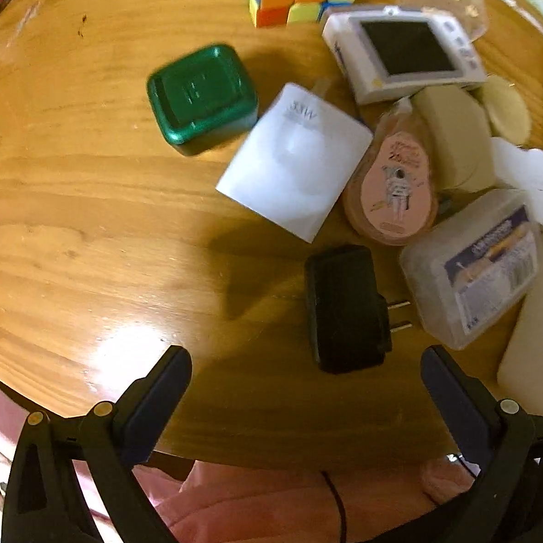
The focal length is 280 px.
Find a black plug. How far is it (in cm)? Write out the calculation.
Location: (342, 307)
Endpoints: (307, 315), (387, 301)
Apparent size = sqrt((387 - 307)**2 + (315 - 301)**2) = 81 px
Physical size ~ 3.8 cm
Distance = focal length * physical size / apparent size = 280 * 3.8 / 81 = 13.1 cm
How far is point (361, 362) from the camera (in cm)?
12.9
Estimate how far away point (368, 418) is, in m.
0.16
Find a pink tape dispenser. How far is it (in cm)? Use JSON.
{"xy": [392, 186], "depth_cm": 12.1}
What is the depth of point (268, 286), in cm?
13.8
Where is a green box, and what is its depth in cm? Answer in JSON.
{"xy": [202, 96], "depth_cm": 8.1}
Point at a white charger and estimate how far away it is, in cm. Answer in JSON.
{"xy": [296, 163], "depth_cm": 10.5}
